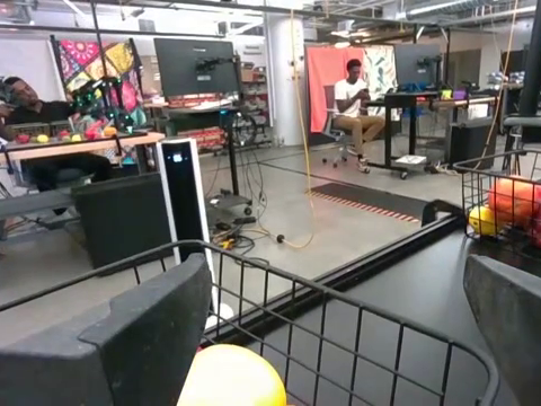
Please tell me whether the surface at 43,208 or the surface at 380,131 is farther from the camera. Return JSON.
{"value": "surface at 380,131"}

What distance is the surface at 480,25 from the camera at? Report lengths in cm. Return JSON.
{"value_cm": 468}

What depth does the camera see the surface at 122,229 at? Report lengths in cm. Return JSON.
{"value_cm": 246}

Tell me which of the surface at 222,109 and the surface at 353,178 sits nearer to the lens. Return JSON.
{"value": "surface at 222,109"}

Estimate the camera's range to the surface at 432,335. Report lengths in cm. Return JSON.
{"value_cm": 19}

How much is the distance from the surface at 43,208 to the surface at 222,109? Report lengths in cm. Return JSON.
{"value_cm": 146}

